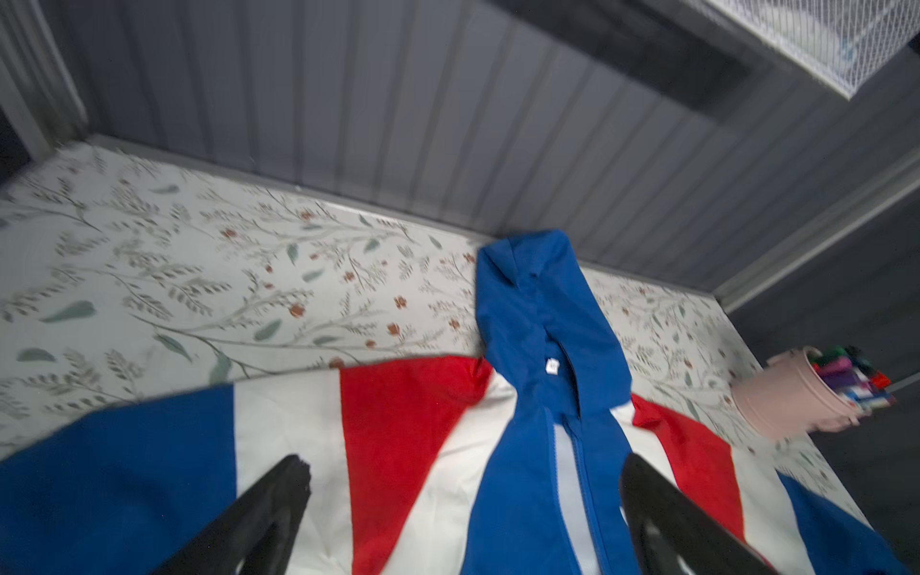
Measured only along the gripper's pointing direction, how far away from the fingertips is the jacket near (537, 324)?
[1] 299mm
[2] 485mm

[1] 299mm

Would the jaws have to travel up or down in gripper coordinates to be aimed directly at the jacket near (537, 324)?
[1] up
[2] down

[2] down

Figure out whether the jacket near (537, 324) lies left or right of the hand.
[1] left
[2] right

[2] right

